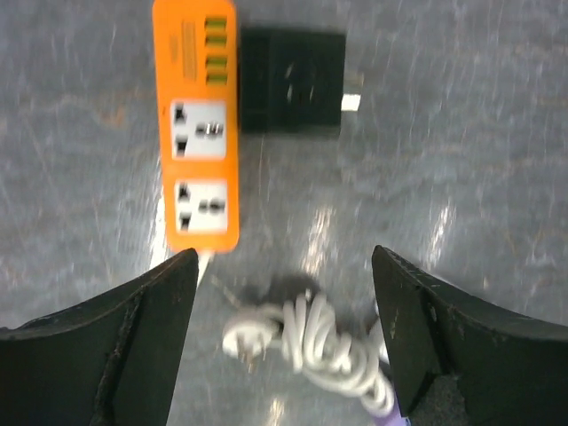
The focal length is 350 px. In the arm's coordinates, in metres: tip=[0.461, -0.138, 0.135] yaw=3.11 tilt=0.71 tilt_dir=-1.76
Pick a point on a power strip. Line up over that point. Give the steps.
Power strip: at (193, 31)
Going straight down, the gripper lands at: (266, 209)
Gap right in the picture ≈ -0.044 m
Gap up in the picture ≈ 0.116 m
Picture right, in the arm's axes = (cos(yaw), sin(yaw)) = (cos(3.11), sin(3.11)) = (-1.000, 0.032)
Picture up, in the arm's axes = (-sin(yaw), cos(yaw)) = (-0.032, -1.000)
Move = gap right * picture right + gap up * picture up = -0.044 * (-1.000, 0.032) + 0.116 * (-0.032, -1.000) = (0.040, -0.117) m
New position = tip + move = (0.461, -0.138) + (0.040, -0.117) = (0.501, -0.255) m
Distance to move = sqrt(0.040^2 + (-0.117)^2) = 0.124 m
Lined up already (within 0.02 m)? 0.124 >= 0.02, so no
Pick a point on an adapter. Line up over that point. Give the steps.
Adapter: at (290, 89)
Going straight down, the gripper lands at: (266, 209)
Gap right in the picture ≈ 0.011 m
Gap up in the picture ≈ 0.078 m
Picture right, in the arm's axes = (cos(yaw), sin(yaw)) = (cos(3.11), sin(3.11)) = (-1.000, 0.032)
Picture up, in the arm's axes = (-sin(yaw), cos(yaw)) = (-0.032, -1.000)
Move = gap right * picture right + gap up * picture up = 0.011 * (-1.000, 0.032) + 0.078 * (-0.032, -1.000) = (-0.013, -0.078) m
New position = tip + move = (0.461, -0.138) + (-0.013, -0.078) = (0.448, -0.216) m
Distance to move = sqrt((-0.013)^2 + (-0.078)^2) = 0.079 m
Lined up already (within 0.02 m)? 0.079 >= 0.02, so no
